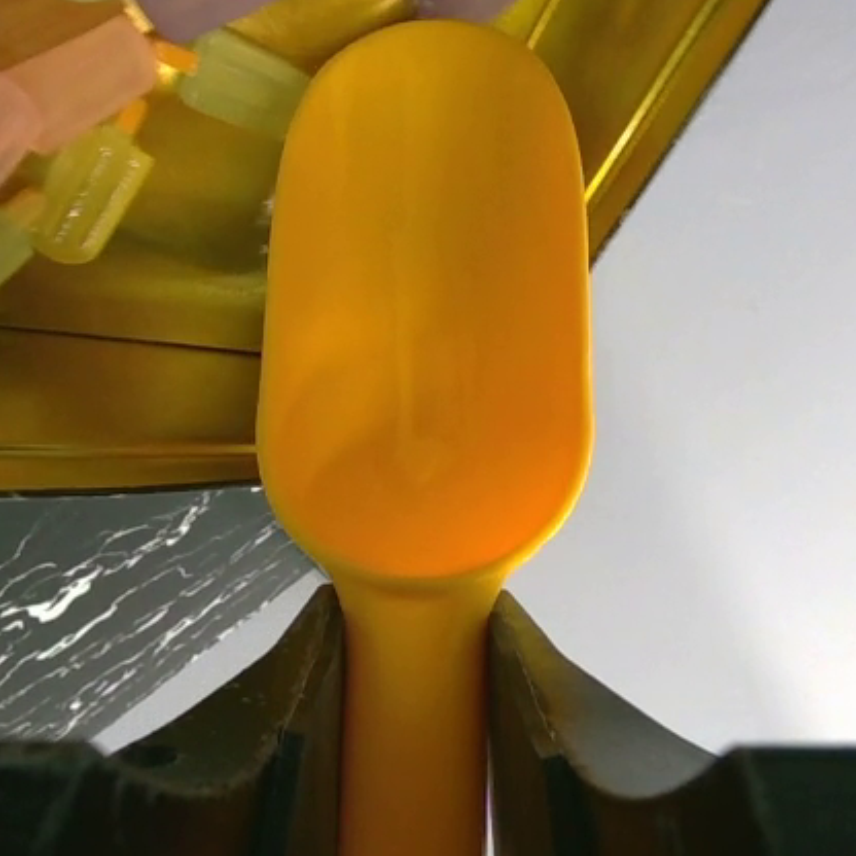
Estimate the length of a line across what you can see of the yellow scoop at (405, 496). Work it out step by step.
Real span ≈ 4.2 cm
Edges: (270, 496), (575, 496)
Span in the image = 575 - 270 = 305 px
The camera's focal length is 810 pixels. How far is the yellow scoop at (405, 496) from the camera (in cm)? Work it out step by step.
Depth = focal length × real span / span in the image = 810 × 4.2 / 305 = 11.2 cm
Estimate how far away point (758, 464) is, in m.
0.536
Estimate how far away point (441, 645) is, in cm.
11.4
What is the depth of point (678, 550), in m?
0.607
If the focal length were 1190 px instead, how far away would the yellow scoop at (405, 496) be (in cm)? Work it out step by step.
Depth = focal length × real span / span in the image = 1190 × 4.2 / 305 = 16.4 cm
